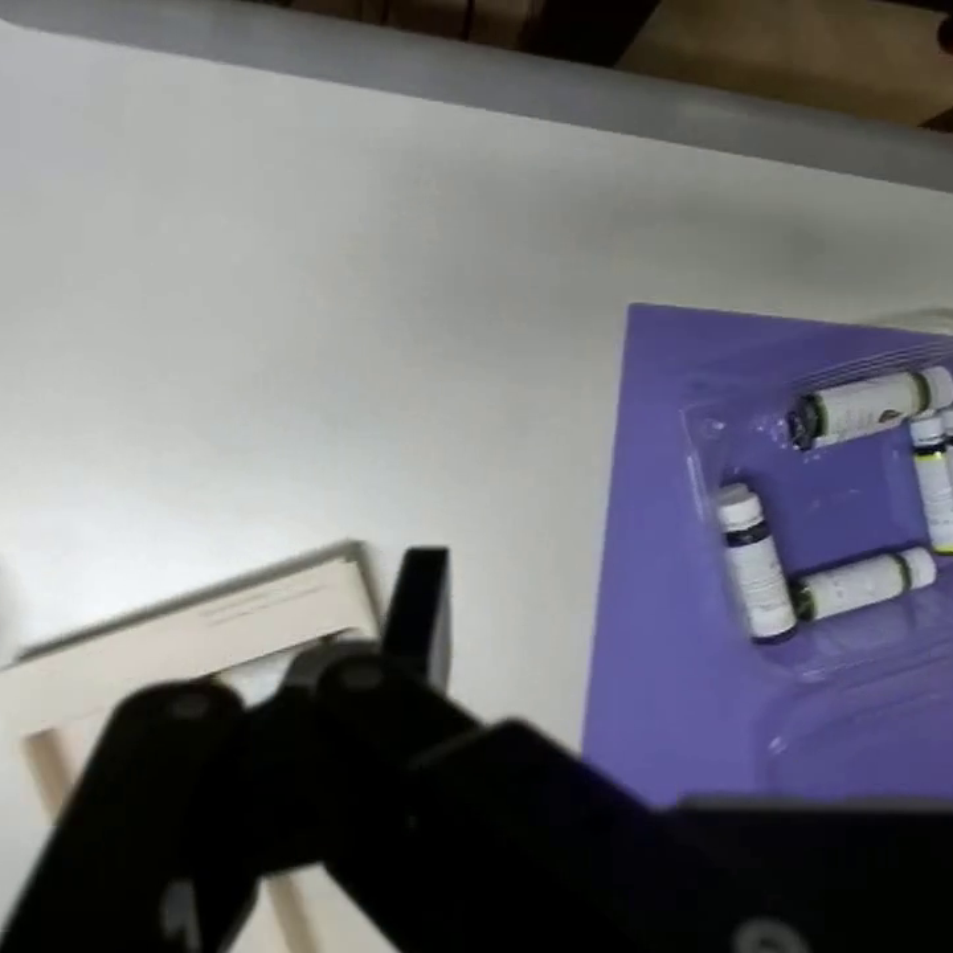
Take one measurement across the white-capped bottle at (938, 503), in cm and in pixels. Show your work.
Real size ≈ 8.1 cm
Endpoints: (923, 417), (948, 554)
Size in pixels = √((948 − 923)² + (554 − 417)²) = 139 px
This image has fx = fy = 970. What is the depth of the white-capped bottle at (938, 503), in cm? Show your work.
Distance from the camera = focal length × real size / size in pixels = 970 × 8.1 / 139 = 56.5 cm
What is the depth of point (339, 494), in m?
0.513
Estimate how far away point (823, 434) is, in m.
0.506
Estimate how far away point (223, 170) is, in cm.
48.9
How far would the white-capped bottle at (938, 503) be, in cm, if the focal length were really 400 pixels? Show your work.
Distance from the camera = focal length × real size / size in pixels = 400 × 8.1 / 139 = 23.3 cm
